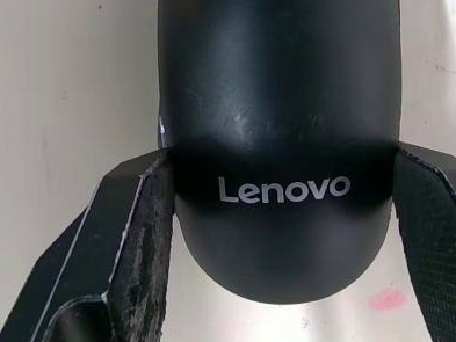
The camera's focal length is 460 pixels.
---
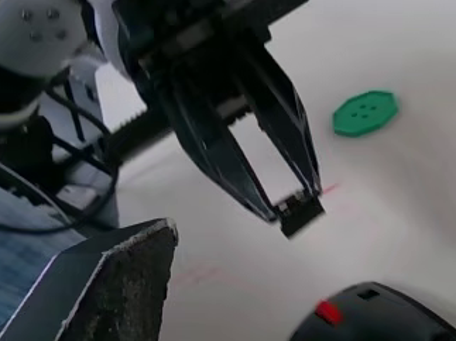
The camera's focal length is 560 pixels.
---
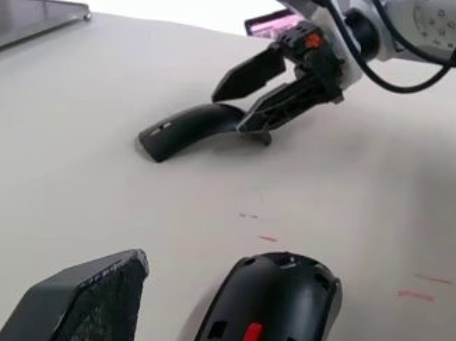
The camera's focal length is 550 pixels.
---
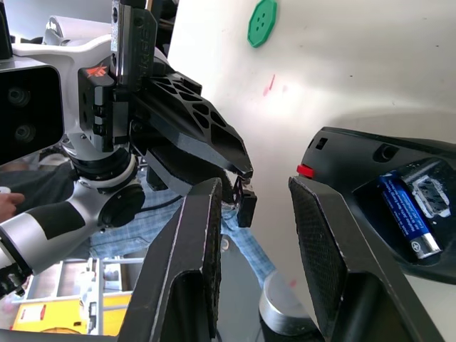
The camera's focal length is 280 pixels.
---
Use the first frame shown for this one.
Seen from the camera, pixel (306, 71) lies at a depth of nine centimetres.
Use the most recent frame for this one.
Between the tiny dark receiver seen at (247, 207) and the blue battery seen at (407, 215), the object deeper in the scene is the blue battery.
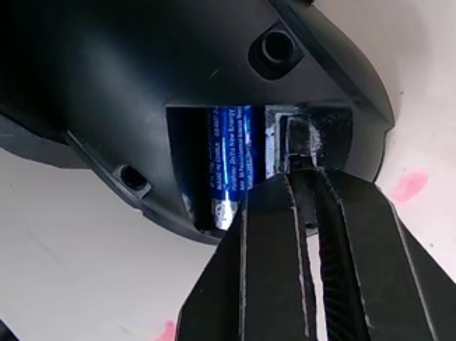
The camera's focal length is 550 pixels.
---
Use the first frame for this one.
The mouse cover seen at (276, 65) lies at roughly nine centimetres from the camera.
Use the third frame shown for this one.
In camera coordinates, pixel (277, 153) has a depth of forty-seven centimetres.
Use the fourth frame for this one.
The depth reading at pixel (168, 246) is six centimetres.
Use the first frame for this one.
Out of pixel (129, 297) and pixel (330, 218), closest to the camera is pixel (129, 297).
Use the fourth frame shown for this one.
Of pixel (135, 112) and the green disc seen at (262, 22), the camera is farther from the green disc seen at (262, 22).
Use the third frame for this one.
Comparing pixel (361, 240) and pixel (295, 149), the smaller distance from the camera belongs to pixel (361, 240).
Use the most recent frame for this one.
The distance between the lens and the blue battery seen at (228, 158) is twelve centimetres.
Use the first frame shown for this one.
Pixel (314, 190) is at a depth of nine centimetres.
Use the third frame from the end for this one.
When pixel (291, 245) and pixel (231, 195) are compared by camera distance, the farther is pixel (231, 195).
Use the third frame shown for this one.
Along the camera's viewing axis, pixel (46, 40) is seventy-seven centimetres out.
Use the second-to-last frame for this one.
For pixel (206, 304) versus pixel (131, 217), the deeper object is pixel (131, 217).
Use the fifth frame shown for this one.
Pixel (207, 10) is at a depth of ten centimetres.
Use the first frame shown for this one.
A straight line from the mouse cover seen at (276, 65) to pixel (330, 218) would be three centimetres long.
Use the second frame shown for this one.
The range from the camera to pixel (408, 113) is thirty-four centimetres.
